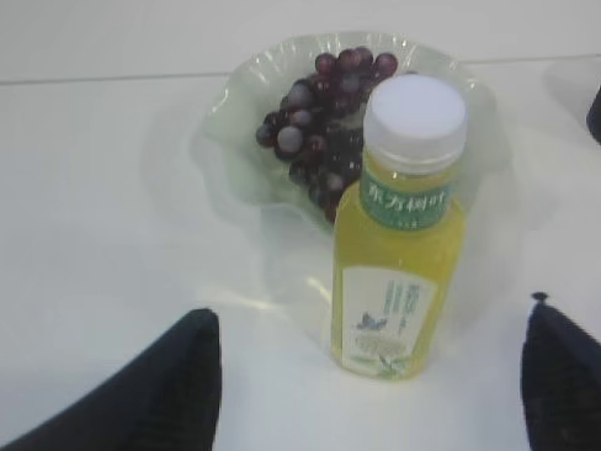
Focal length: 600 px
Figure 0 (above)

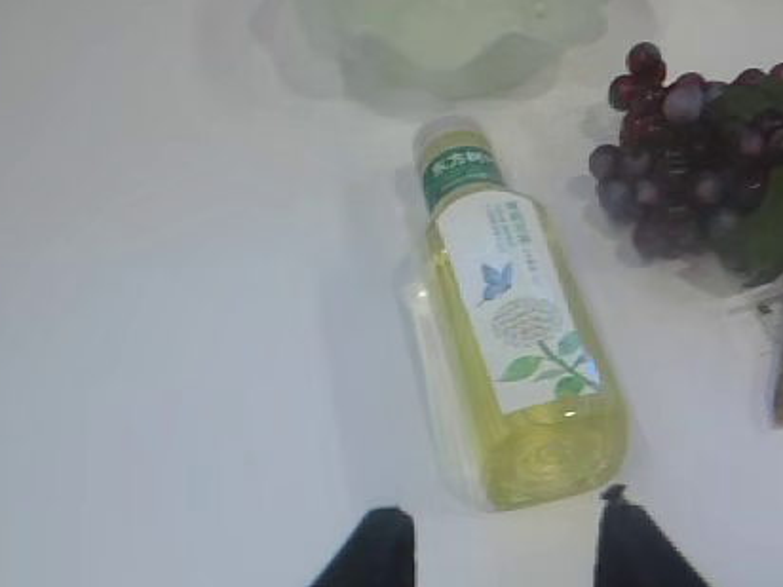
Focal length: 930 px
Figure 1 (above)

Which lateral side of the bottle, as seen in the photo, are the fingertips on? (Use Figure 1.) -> left
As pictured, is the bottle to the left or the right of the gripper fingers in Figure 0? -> right
